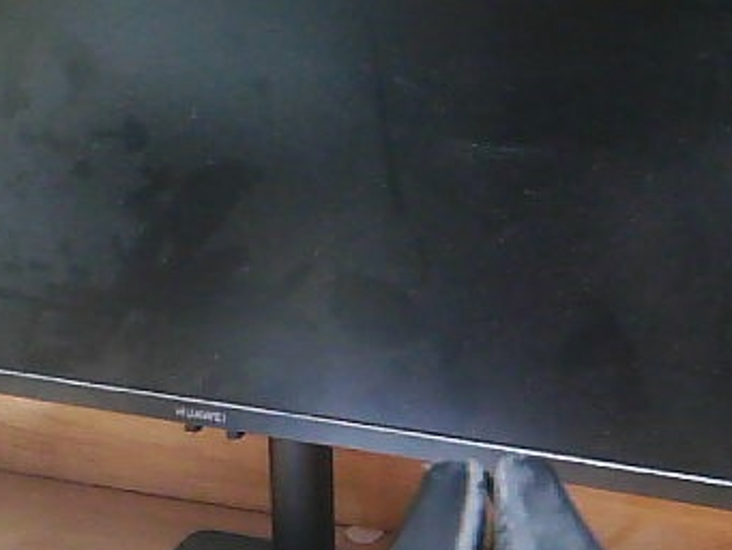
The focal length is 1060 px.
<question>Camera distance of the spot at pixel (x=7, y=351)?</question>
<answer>53.6 cm</answer>
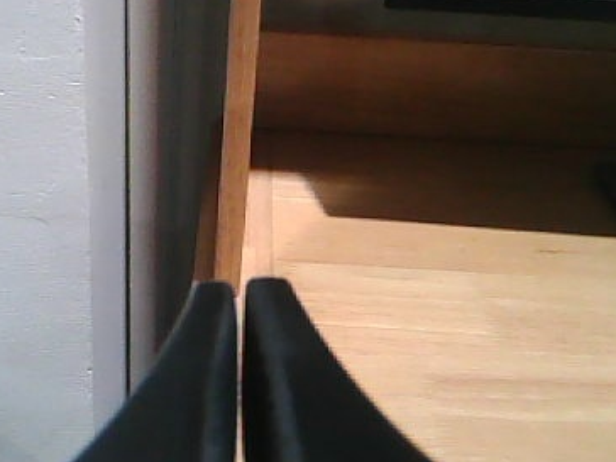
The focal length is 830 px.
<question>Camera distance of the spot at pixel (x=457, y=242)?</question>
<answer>52.6 cm</answer>
